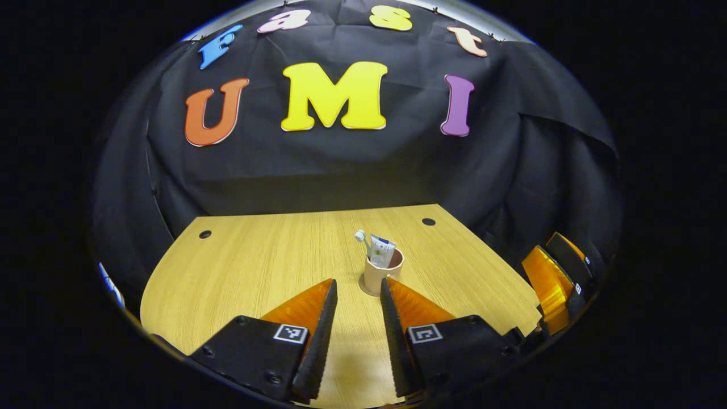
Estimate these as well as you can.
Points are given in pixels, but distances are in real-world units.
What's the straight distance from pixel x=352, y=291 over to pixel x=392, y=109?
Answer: About 0.478 m.
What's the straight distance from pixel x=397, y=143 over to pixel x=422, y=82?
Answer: About 0.234 m.
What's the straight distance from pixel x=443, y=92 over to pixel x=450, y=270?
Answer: About 0.540 m.
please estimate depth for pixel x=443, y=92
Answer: Roughly 0.391 m from the viewpoint.
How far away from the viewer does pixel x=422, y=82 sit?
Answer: 0.369 m from the camera.
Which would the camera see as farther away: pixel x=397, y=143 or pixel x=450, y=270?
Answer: I think pixel x=397, y=143.
